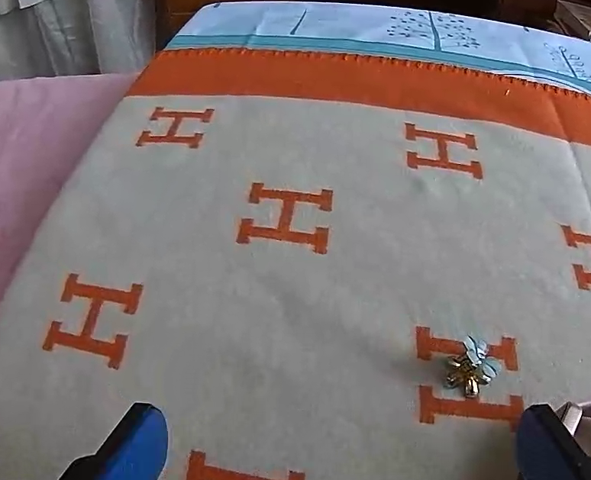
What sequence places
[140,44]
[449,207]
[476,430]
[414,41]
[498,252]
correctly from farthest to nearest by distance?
1. [140,44]
2. [414,41]
3. [449,207]
4. [498,252]
5. [476,430]

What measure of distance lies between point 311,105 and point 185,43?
166 mm

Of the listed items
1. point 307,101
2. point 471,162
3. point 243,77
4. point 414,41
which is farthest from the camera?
point 414,41

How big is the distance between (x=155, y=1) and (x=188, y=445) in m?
1.295

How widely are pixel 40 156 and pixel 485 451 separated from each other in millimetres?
559

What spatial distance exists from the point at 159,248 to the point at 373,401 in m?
0.130

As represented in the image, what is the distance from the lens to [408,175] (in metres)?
0.260

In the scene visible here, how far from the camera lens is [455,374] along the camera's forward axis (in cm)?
17.7

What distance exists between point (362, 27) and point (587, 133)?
220 millimetres

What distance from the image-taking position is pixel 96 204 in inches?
10.23

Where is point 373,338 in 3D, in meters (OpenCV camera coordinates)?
(0.033, 0.042, 0.194)

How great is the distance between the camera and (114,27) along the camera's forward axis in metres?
1.091

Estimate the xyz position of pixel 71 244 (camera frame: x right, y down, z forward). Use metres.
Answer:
(-0.125, 0.000, 0.241)

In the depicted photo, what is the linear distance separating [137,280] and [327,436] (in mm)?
119

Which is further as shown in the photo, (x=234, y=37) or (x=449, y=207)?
(x=234, y=37)

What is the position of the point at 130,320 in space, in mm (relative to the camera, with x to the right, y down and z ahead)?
(-77, 36, 207)

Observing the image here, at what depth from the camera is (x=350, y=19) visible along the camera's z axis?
414 millimetres

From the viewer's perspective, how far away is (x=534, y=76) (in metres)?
0.343

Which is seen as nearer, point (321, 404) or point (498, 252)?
point (321, 404)

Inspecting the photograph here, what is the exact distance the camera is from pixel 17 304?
0.216 m

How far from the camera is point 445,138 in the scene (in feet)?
0.925

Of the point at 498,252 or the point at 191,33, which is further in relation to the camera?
the point at 191,33

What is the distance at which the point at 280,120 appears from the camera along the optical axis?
300 millimetres
